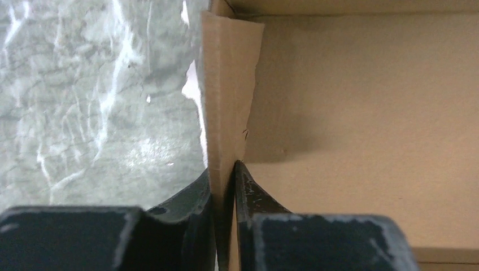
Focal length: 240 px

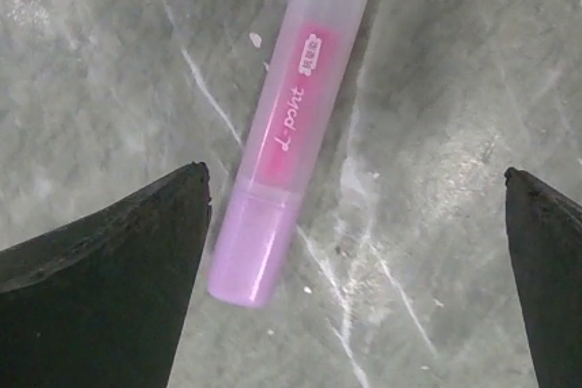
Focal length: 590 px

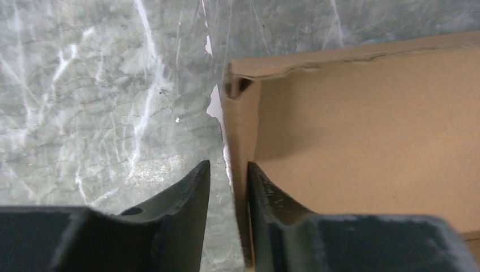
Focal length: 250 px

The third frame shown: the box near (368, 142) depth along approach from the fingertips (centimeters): 2.5
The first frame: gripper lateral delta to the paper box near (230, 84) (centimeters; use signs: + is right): 0.3
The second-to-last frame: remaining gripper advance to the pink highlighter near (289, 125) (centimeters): 3.4
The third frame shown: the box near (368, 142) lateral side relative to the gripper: right
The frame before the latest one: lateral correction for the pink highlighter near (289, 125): left
